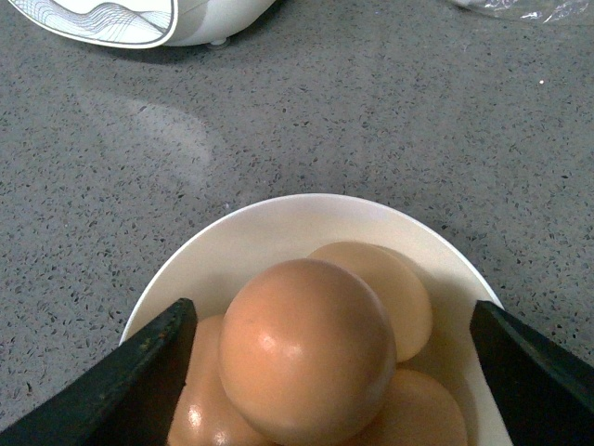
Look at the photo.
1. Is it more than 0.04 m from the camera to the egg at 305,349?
Yep.
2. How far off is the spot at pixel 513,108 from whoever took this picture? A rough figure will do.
0.22 m.
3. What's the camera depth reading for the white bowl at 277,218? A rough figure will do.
0.14 m.
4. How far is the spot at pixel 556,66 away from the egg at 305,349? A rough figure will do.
0.27 m.
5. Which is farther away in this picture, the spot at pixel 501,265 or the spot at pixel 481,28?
The spot at pixel 481,28.
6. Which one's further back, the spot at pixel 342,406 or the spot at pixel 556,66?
The spot at pixel 556,66.
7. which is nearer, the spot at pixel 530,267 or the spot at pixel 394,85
The spot at pixel 530,267.
